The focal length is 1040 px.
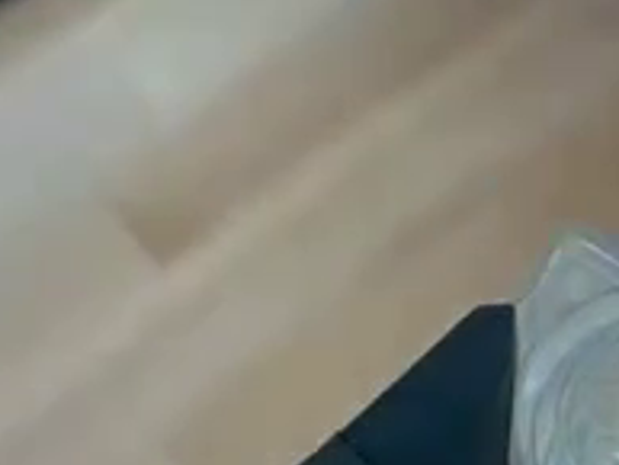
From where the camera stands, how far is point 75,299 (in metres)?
0.335

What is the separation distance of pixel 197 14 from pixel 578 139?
0.151 m

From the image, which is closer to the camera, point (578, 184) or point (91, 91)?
point (578, 184)

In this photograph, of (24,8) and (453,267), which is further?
(24,8)

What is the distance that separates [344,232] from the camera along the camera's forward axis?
31.9cm

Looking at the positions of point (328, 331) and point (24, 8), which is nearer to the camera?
point (328, 331)

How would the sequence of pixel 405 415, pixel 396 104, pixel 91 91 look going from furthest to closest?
pixel 91 91
pixel 396 104
pixel 405 415

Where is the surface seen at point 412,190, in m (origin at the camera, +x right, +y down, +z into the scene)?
(0.032, -0.013, 0.319)

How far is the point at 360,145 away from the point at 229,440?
0.323 ft

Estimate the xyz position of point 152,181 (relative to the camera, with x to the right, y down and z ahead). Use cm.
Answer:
(-4.8, -1.7, 35.1)

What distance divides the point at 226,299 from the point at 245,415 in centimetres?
3.7

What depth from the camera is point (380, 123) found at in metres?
0.336

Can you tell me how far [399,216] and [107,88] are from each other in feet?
0.401

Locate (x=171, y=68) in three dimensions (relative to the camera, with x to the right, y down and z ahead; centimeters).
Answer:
(-4.5, -5.7, 37.5)

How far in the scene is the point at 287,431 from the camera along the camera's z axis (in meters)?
0.291

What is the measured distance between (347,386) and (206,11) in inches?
6.29

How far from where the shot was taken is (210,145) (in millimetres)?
352

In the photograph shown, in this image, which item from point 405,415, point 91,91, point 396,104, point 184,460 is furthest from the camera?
point 91,91

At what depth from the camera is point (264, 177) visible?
1.111 ft

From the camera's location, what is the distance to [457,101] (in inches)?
13.03

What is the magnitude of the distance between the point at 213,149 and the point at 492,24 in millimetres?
100

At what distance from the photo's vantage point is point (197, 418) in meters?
0.302

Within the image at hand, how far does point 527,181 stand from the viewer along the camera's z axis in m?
0.308
